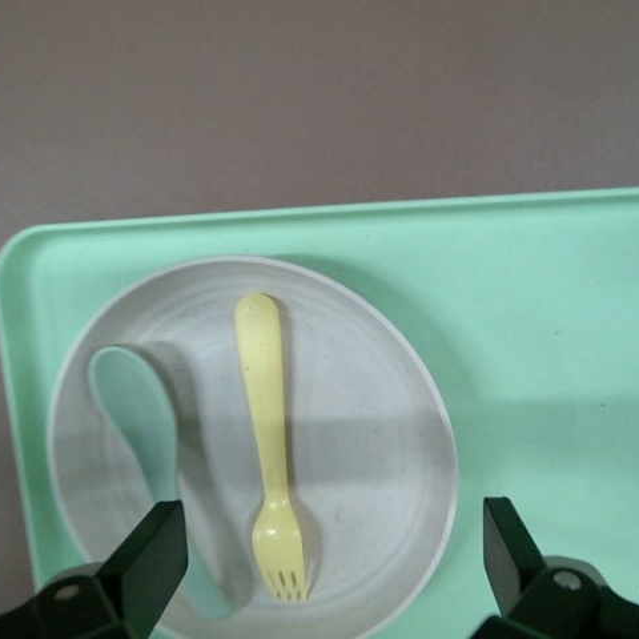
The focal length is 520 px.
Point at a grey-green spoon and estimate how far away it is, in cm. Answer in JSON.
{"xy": [141, 414], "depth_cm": 24.9}
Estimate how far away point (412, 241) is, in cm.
23.8
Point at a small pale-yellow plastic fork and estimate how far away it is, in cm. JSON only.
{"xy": [268, 439], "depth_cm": 25.0}
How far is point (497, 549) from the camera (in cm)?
13.2
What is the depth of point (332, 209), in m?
0.235
